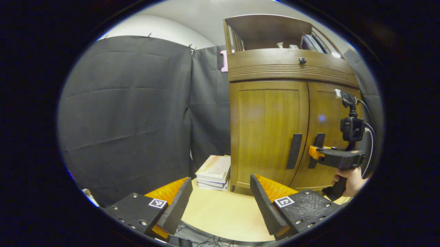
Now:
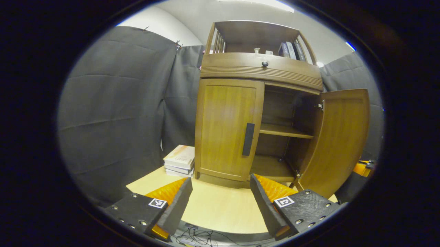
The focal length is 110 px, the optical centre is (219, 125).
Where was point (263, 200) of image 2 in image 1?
on the gripper
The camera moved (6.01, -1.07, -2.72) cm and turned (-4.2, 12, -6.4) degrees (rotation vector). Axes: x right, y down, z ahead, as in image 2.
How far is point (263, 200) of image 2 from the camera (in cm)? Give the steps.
Same point in image 1: it moves with the camera, so can't triangulate
Depth ≈ 6.5 cm
